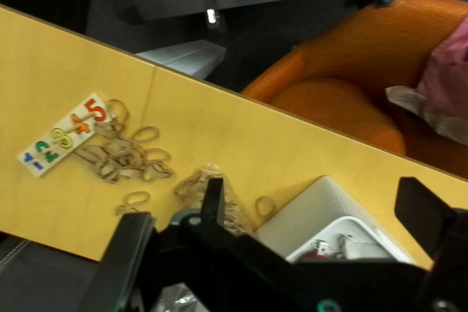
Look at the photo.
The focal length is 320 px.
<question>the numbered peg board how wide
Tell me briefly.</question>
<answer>Maybe 5.4cm.</answer>
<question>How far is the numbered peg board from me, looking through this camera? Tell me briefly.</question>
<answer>Close to 57.3cm.</answer>
